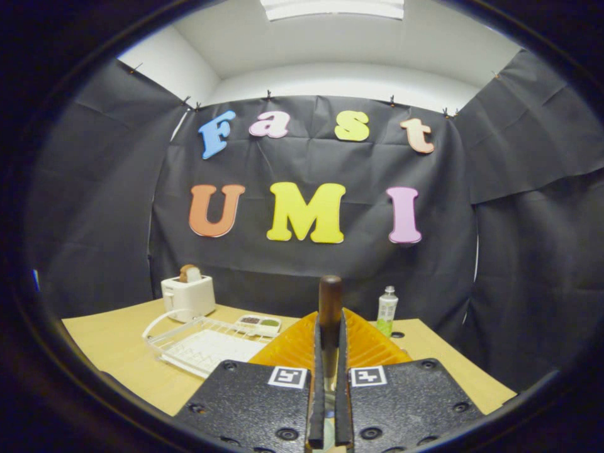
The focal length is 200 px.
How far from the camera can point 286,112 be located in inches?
38.20

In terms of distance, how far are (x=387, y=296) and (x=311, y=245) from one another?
0.425 m

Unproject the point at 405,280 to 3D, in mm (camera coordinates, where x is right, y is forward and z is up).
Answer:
(454, 788, -280)

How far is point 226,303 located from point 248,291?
15.2 cm

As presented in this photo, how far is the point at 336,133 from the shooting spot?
93.4 centimetres

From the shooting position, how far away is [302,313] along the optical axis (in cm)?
83.1

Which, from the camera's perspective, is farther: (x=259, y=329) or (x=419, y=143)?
(x=419, y=143)

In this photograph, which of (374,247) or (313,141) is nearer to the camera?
(374,247)

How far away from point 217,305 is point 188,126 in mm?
1203

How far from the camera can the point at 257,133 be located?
0.958 m

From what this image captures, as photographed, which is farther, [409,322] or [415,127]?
[415,127]

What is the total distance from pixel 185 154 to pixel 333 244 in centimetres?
101.7

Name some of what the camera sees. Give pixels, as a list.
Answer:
- orange basket (293, 346)
- upright spoon (330, 308)

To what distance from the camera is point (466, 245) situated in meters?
0.754

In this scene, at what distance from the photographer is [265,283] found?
2.847 ft

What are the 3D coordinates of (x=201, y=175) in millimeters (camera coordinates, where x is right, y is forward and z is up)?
(-551, 966, 315)

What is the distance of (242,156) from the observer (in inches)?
37.53

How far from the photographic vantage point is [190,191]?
0.968 m
